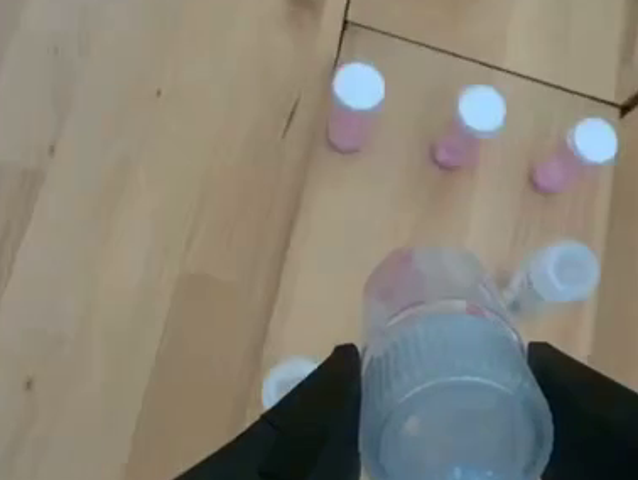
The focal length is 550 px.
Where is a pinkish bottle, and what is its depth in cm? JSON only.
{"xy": [483, 105], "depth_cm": 29.2}
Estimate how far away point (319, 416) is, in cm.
7.5
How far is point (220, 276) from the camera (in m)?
0.352
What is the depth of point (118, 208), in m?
0.348
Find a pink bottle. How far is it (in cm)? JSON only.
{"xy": [588, 147], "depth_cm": 30.3}
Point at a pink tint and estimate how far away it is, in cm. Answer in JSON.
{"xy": [351, 122], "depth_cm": 29.8}
